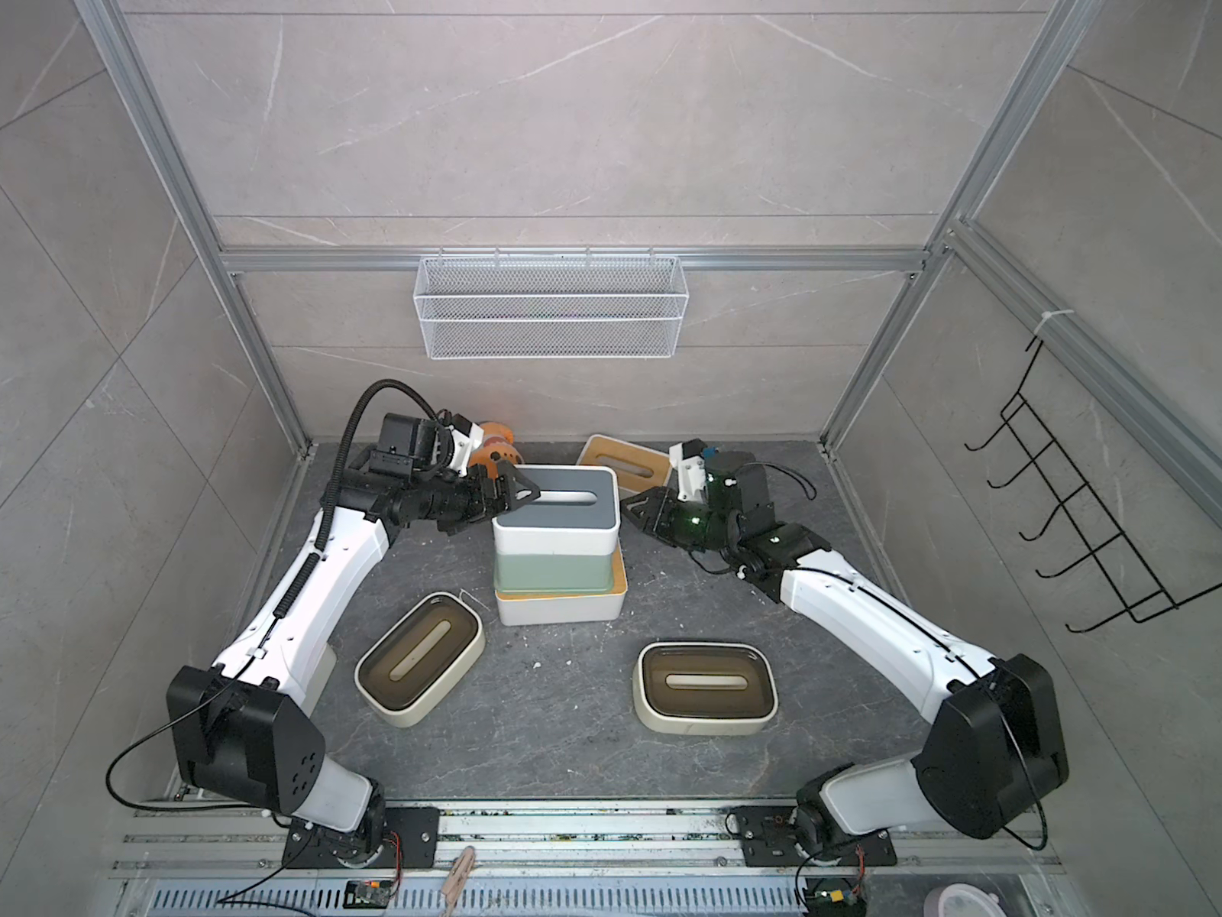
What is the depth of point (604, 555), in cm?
81.6
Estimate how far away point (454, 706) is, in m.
0.868
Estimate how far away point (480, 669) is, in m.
0.905
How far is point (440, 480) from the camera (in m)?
0.683
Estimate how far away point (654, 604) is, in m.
0.981
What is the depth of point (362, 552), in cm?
51.8
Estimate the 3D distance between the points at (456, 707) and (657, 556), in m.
0.446
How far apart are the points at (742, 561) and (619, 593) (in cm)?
30.5
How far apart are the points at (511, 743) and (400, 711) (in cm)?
17.3
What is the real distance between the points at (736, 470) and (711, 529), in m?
0.101
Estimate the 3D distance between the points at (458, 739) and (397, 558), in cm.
35.2
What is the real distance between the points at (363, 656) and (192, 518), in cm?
35.8
